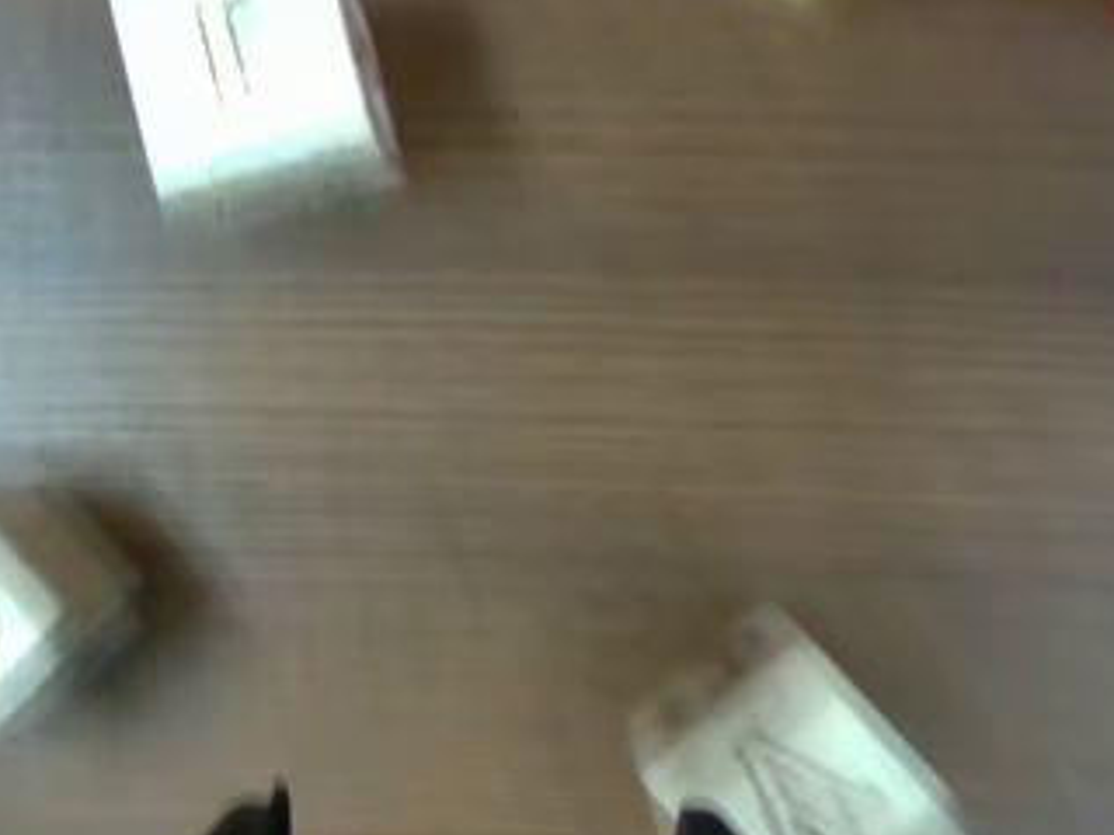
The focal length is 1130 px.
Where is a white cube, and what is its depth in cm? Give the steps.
Position in the image: (248, 46)
Opposite edges: (136, 100), (368, 39)
Size in the image = √((368 − 136)² + (100 − 39)²) = 240 px
Actual size ≈ 3.3 cm
Distance = focal length × actual size ÷ size in the image = 1130 × 3.3 ÷ 240 = 15.5 cm
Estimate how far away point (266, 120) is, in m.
0.152
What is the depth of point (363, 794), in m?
0.187
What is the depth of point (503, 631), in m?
0.183
